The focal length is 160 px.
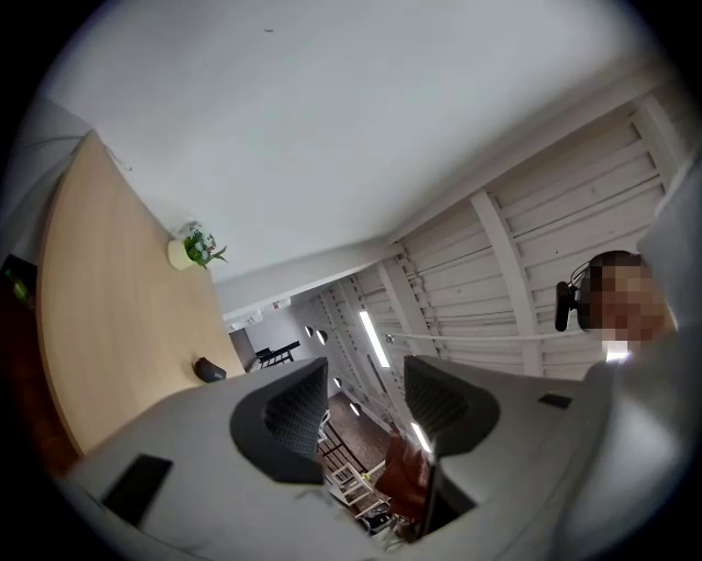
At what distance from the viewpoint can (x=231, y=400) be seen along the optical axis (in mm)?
50
